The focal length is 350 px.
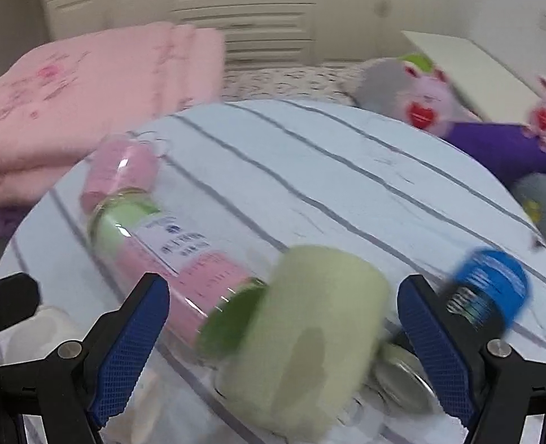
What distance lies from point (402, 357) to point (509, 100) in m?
1.206

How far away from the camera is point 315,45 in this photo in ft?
5.828

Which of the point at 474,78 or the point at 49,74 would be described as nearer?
the point at 49,74

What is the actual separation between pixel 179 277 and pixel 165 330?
0.216 ft

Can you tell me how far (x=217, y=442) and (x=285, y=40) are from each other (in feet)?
6.380

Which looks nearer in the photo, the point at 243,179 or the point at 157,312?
the point at 157,312

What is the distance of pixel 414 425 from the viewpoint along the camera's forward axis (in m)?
0.185

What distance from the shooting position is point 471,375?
0.067m

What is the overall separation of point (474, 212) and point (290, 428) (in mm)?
269

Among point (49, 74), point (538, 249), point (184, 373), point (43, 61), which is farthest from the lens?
point (43, 61)

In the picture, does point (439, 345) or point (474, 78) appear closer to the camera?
point (439, 345)

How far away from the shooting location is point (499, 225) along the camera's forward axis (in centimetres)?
29.3

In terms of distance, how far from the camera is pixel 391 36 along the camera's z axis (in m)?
1.731

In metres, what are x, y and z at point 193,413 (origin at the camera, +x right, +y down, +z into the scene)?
(-0.051, 0.125, 0.197)

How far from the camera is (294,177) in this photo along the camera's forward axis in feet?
1.138

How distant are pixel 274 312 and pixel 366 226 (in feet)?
0.483

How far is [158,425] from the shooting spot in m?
0.190

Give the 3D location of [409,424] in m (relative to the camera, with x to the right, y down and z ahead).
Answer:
(0.086, 0.134, 0.186)

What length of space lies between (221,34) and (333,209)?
4.447 ft

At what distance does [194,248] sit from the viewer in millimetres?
214

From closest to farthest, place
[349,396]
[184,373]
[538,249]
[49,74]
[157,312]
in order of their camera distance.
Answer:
[157,312]
[349,396]
[184,373]
[538,249]
[49,74]

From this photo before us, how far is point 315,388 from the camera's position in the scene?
15.9 cm

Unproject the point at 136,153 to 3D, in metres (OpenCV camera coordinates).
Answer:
(-0.126, -0.061, 0.300)
